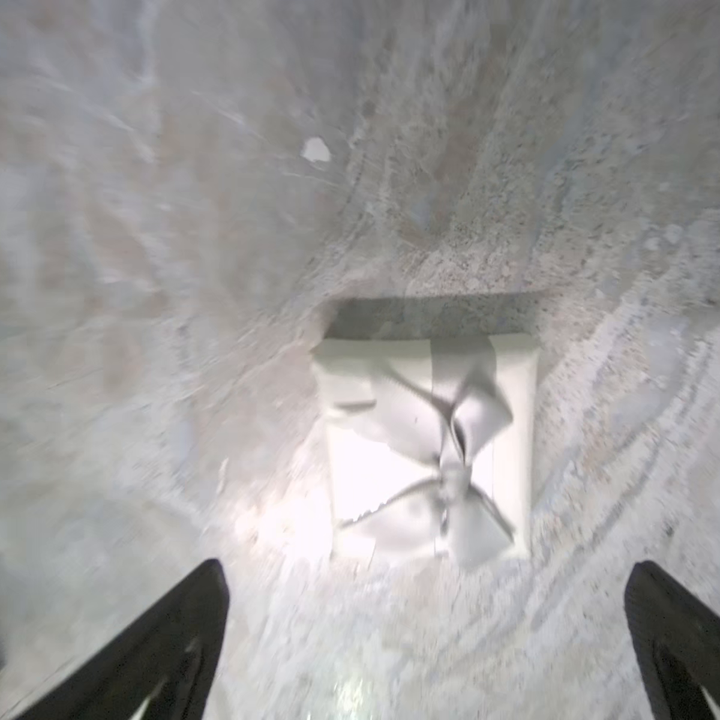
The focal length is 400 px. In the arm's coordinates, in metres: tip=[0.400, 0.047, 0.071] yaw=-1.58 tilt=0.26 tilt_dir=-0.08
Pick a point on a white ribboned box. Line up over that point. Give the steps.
White ribboned box: at (372, 473)
Going straight down, the gripper lands at: (420, 488)
Offset right in the picture ≈ -0.016 m
Offset up in the picture ≈ 0.005 m
Picture right, in the arm's axes = (cos(yaw), sin(yaw)) = (cos(-1.58), sin(-1.58)) = (-0.009, -1.000)
Picture up, in the arm's axes = (-sin(yaw), cos(yaw)) = (1.000, -0.009)
Move = offset right × picture right + offset up × picture up = -0.016 × (-0.009, -1.000) + 0.005 × (1.000, -0.009) = (0.005, 0.016) m
Goal = tip + move = (0.400, 0.047) + (0.005, 0.016) = (0.405, 0.063) m
Distance to move = √(0.005² + 0.016²) = 0.017 m
Already lined up (within 0.02 m)? 0.017 < 0.02, so yes
